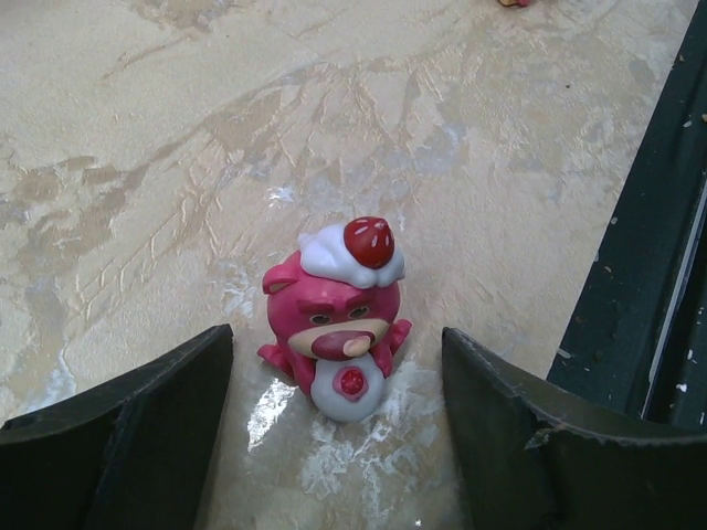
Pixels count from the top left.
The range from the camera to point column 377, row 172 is 18.9 cm.
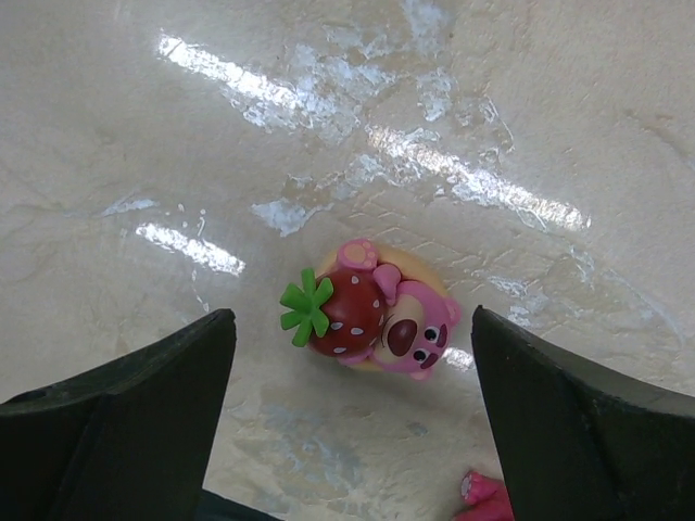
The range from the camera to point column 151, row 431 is 8.9 cm.
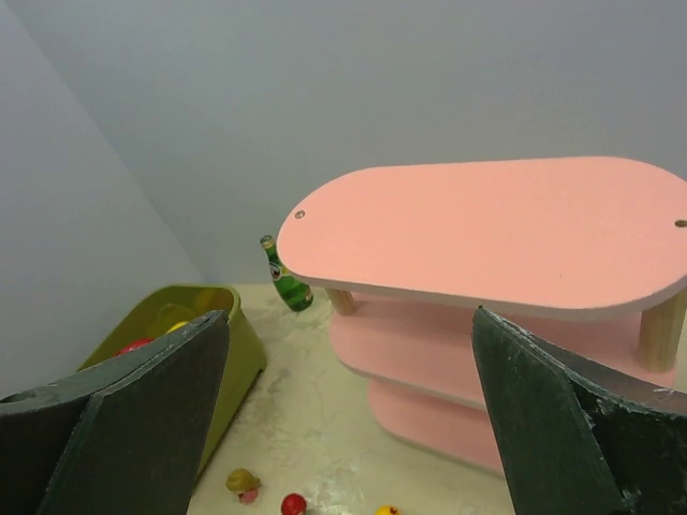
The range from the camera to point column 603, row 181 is 35.7 cm.
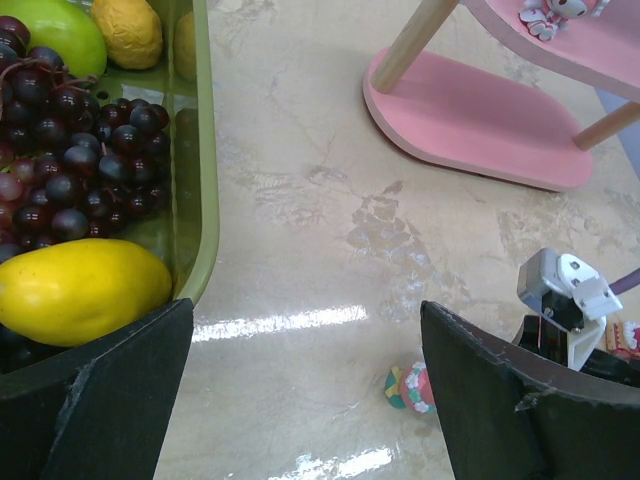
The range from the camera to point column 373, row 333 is 38.7 cm.
